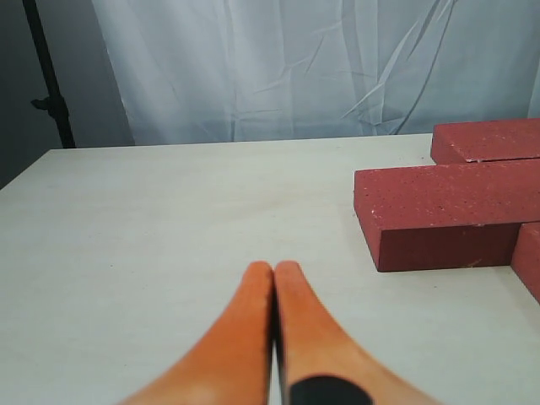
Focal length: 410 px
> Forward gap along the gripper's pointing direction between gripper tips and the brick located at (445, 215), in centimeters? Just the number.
25.4
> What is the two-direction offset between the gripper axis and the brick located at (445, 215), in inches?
right 6.4; down 3.7
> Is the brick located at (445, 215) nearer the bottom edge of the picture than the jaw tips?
no
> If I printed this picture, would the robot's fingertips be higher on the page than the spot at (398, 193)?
no
